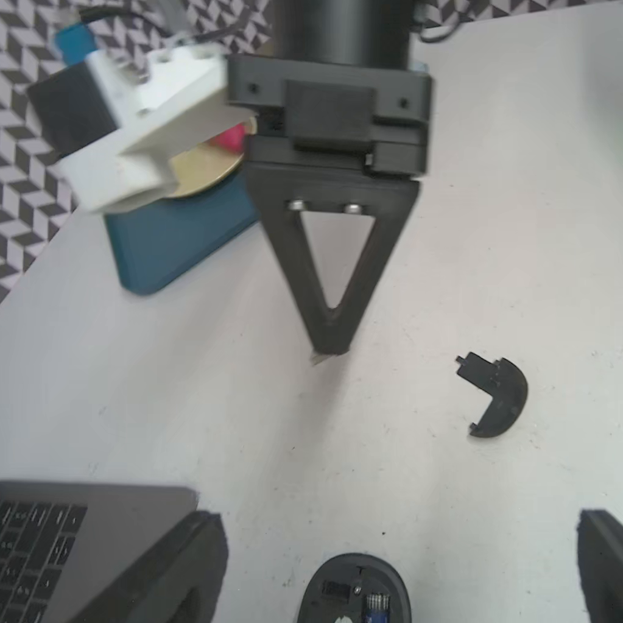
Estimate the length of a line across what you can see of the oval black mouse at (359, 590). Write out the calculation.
Real span ≈ 5.5 cm
Edge pixels: (305, 590), (406, 590)
Span in pixels = 406 − 305 = 101 px
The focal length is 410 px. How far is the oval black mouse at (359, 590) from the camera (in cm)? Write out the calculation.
Depth = focal length × real span / span in pixels = 410 × 5.5 / 101 = 22.3 cm
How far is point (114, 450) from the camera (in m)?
0.323
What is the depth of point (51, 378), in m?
0.393
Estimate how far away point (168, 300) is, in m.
0.400
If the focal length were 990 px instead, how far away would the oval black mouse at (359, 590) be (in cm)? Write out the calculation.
Depth = focal length × real span / span in pixels = 990 × 5.5 / 101 = 53.9 cm
